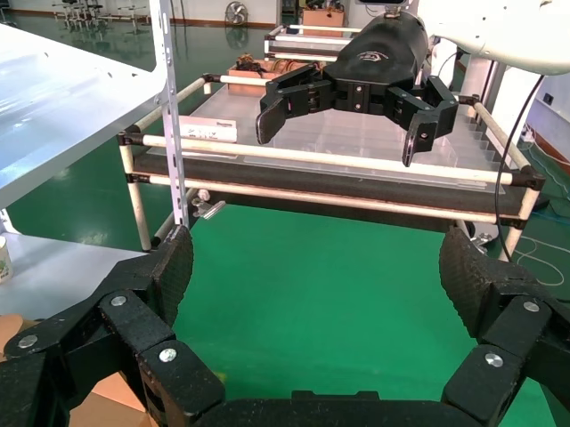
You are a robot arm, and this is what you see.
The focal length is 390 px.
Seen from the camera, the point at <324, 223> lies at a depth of 31in.
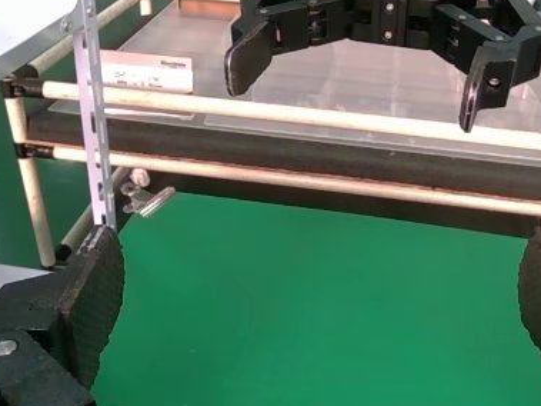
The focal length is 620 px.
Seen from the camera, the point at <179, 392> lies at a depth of 22in.
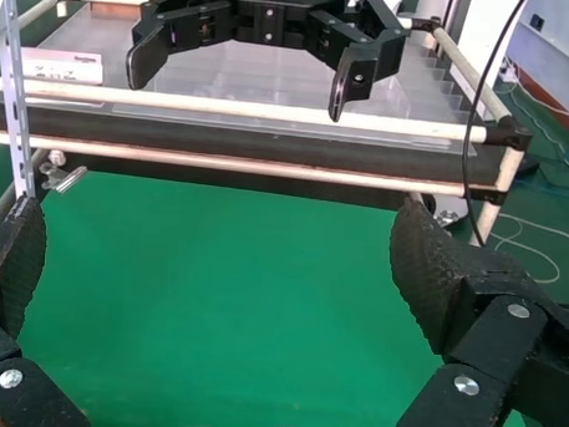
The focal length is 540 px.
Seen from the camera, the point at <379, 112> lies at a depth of 42in.
